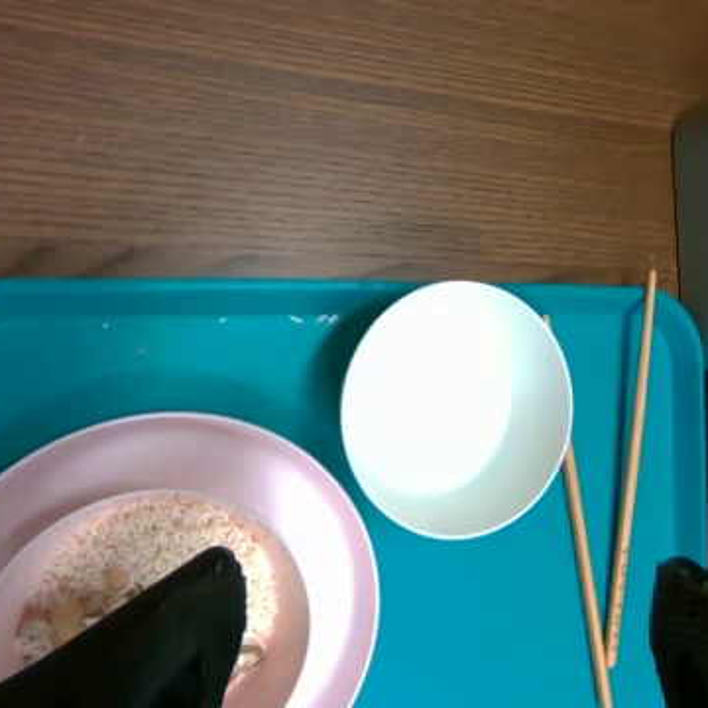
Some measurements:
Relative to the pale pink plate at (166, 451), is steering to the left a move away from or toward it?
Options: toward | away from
toward
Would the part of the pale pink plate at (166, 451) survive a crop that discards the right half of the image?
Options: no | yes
yes
